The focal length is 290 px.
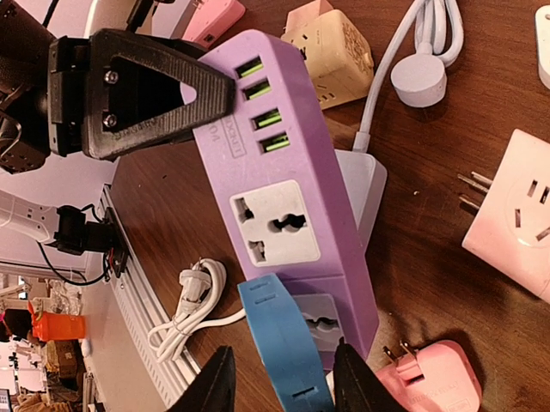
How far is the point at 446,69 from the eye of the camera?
17.3cm

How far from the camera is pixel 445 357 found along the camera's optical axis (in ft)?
0.438

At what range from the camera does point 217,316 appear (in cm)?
29.1

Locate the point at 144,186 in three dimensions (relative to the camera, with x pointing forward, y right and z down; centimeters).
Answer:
(48.2, -24.0, -3.1)

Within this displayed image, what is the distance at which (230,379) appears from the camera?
8.5 cm

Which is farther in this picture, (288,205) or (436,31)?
(436,31)

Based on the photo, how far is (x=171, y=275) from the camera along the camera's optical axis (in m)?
0.369

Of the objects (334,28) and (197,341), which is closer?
(334,28)

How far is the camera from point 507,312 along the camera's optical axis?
0.413 feet

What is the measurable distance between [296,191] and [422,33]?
0.164 meters

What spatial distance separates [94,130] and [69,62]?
4.1 centimetres

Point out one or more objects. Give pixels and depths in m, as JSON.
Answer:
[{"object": "beige cube", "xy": [331, 39], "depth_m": 0.176}, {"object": "grey socket", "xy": [321, 330], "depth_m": 0.121}, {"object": "blue plug", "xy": [284, 343], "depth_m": 0.079}, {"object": "pink plug", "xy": [438, 378], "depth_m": 0.131}, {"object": "pale pink cube adapter", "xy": [516, 215], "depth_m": 0.092}]

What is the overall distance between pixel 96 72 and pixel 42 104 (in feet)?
0.365

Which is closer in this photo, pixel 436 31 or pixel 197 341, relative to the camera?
pixel 436 31

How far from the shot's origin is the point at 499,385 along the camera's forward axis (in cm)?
11.6

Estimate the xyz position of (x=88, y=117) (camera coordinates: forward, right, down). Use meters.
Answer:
(0.119, -0.095, -0.043)

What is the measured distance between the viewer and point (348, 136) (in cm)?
22.3

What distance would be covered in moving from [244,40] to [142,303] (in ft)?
1.469
